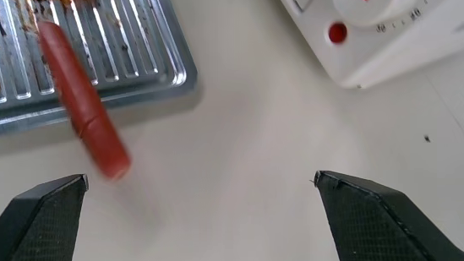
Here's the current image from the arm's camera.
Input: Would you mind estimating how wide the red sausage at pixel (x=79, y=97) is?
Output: Somewhere near 1.6 centimeters.
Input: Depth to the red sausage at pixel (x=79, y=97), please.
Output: That's 16.2 centimeters.
